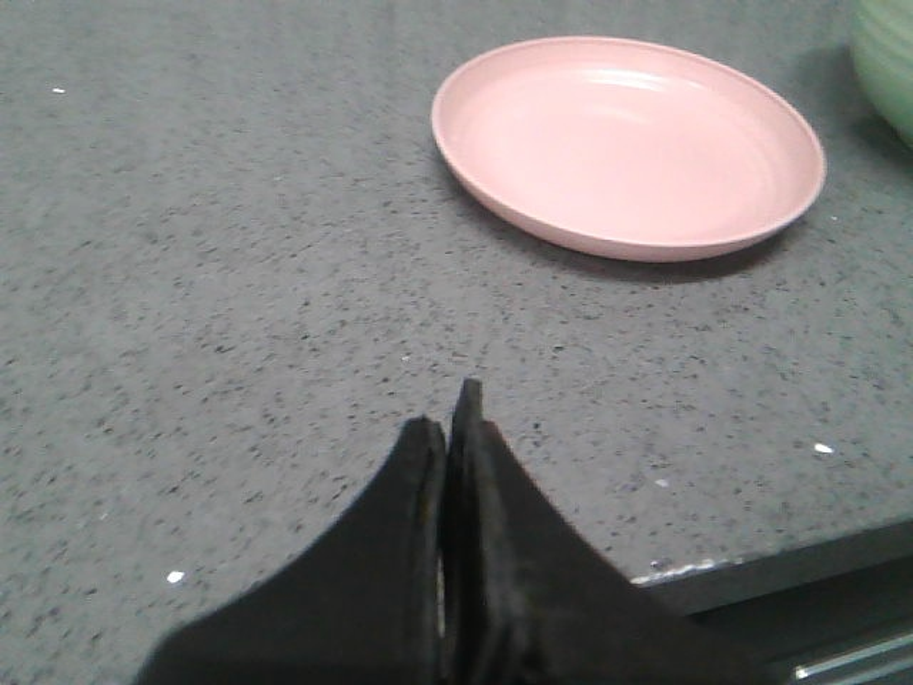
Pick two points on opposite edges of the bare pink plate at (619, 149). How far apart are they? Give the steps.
Actual span ≈ 19.1 cm
Opposite edges: (432, 117), (822, 182)
Span in the image = √((822 − 432)² + (182 − 117)²) = 395 px
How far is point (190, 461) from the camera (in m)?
0.243
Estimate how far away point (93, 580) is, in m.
0.213
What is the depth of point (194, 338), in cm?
28.3
